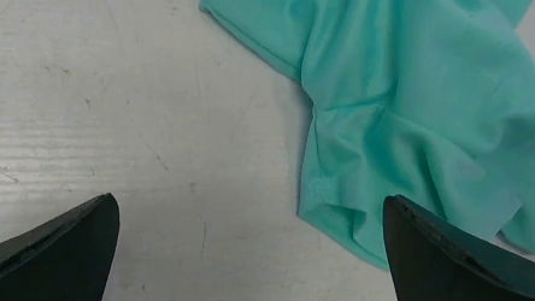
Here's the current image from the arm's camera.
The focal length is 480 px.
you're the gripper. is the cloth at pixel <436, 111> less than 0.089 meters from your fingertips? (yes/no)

No

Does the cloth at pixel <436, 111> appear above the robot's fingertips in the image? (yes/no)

Yes

